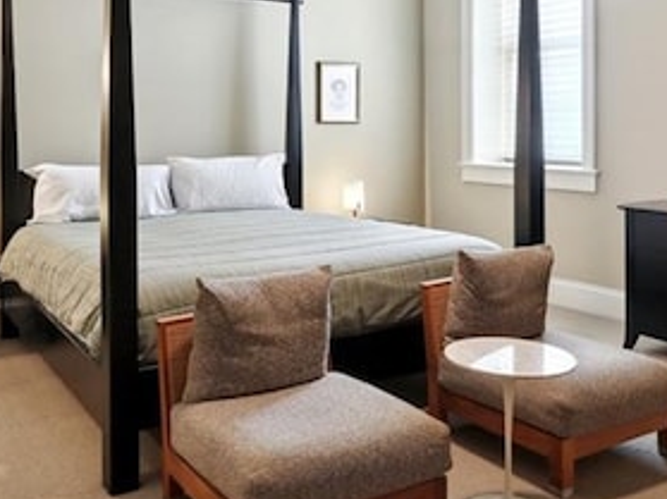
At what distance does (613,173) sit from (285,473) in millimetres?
3704

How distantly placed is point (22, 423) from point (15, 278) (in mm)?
1028

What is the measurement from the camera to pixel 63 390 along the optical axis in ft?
11.9

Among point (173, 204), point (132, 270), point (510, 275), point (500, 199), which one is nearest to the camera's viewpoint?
point (132, 270)

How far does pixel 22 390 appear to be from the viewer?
3.63 meters

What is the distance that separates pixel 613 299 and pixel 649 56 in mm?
1558

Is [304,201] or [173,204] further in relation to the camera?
[304,201]

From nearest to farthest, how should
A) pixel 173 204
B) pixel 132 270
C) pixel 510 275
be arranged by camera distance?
1. pixel 132 270
2. pixel 510 275
3. pixel 173 204

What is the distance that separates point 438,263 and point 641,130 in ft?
7.16

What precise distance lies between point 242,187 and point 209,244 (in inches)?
54.8

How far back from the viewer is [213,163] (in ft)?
16.0

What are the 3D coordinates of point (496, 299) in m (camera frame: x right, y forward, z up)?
(0.62, 3.04, -0.18)

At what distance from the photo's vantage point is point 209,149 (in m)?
5.34

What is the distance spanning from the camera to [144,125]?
198 inches

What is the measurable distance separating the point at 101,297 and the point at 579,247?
358 cm

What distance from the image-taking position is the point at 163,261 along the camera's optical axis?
3.10 m

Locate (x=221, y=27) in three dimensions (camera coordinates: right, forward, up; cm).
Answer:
(-81, 527, 161)

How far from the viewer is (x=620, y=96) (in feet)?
16.1

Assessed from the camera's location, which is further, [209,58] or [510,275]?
[209,58]

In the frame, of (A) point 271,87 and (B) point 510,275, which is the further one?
(A) point 271,87

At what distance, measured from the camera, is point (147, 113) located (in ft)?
16.5

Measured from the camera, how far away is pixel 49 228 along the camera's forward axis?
404cm

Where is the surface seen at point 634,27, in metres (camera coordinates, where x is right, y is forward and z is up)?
(1.87, 4.78, 1.40)
